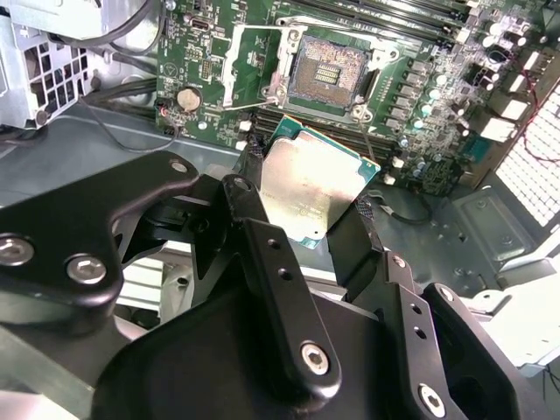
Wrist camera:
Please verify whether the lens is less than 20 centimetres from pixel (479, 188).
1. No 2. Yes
1.
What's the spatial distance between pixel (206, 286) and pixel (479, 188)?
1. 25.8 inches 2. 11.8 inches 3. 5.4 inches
2.
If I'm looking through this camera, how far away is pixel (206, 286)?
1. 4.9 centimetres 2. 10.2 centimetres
2.
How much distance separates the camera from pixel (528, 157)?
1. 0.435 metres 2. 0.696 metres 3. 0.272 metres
3.
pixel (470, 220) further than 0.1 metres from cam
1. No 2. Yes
2.
